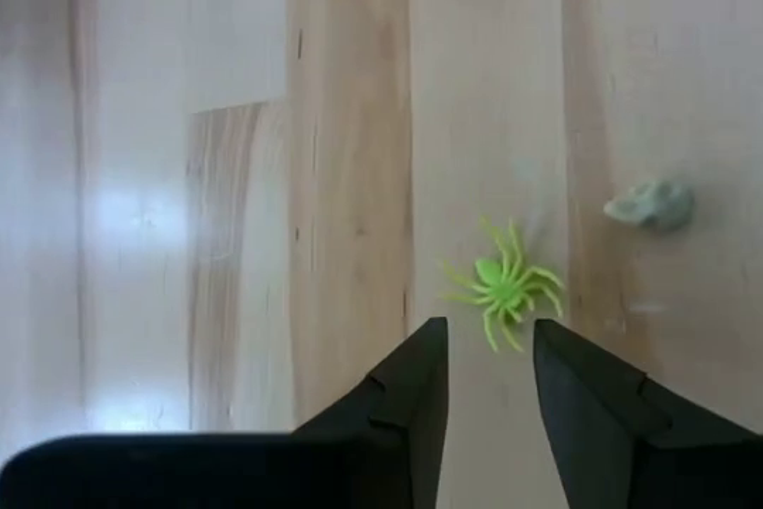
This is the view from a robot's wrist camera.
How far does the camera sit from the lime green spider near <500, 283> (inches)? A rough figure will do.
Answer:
5 in from the camera.
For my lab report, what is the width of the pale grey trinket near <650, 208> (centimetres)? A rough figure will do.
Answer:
About 1 cm across.
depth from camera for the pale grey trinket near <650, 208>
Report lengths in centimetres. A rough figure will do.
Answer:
11 cm.
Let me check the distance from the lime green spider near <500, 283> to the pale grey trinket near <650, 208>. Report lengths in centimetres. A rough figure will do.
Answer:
Roughly 4 cm.
